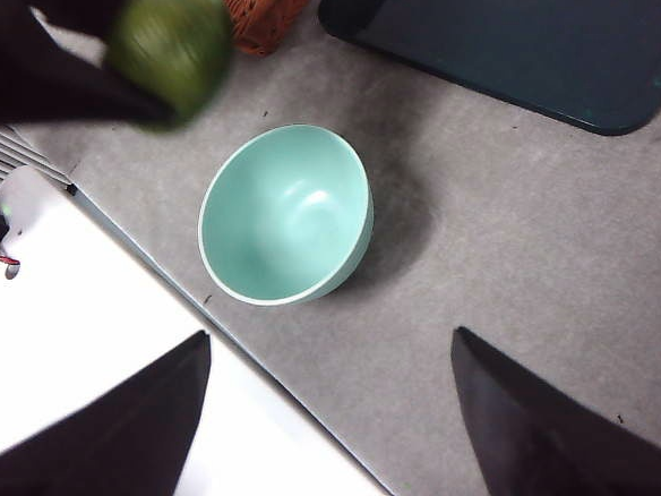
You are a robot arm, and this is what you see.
Operator: Which sideways error, left or right from the camera's view, does the avocado have when the gripper is the reference?
Robot: Left.
Operator: Which side should I shove the avocado from, left or right, so it slides out of the frame across the more distant side edge?
Robot: Left.
